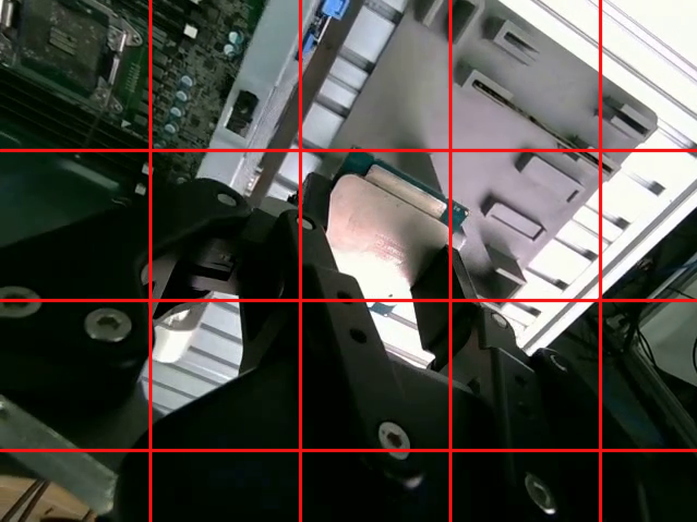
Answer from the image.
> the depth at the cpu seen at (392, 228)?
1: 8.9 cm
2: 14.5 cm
2
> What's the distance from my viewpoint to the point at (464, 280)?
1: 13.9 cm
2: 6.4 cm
1
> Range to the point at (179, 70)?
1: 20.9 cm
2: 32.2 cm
2
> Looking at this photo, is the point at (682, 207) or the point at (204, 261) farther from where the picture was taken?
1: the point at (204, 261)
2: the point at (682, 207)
2
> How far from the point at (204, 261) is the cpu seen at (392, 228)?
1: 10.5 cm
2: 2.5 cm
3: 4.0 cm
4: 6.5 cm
4
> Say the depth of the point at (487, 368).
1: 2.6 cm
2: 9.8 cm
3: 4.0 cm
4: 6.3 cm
2
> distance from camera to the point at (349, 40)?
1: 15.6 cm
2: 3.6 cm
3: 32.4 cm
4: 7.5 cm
3
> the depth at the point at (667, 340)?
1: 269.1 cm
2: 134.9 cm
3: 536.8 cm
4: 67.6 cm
2
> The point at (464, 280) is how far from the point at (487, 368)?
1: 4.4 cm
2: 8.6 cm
1
